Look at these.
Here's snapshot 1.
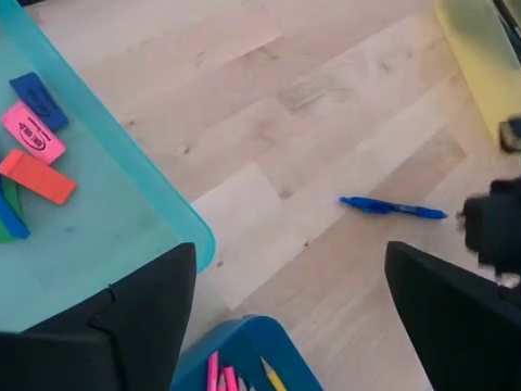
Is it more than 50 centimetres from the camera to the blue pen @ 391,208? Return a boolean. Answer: False
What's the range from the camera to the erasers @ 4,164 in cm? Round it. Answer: About 24 centimetres.
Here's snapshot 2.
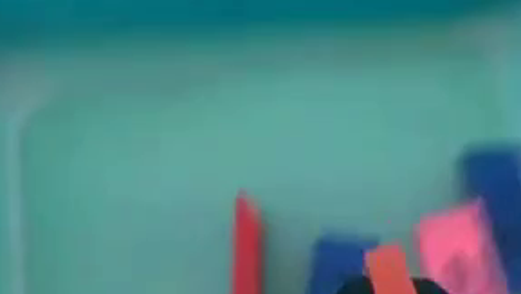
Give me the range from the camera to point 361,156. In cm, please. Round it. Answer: I'd estimate 20 centimetres.
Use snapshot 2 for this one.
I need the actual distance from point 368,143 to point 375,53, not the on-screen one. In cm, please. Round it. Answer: Best guess: 3 centimetres.
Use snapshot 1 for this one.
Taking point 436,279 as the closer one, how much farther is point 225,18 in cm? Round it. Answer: About 27 centimetres.
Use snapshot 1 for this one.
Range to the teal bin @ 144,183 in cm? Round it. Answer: Estimated at 28 centimetres.
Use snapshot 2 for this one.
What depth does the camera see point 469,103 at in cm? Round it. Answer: About 20 centimetres.
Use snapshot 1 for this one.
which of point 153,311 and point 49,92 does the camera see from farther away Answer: Point 49,92 is more distant.
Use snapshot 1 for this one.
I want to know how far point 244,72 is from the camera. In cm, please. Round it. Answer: The depth is 35 centimetres.
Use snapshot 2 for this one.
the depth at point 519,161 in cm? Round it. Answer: Maybe 18 centimetres.
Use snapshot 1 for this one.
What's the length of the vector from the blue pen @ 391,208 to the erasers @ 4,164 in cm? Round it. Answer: It comes to 35 centimetres.
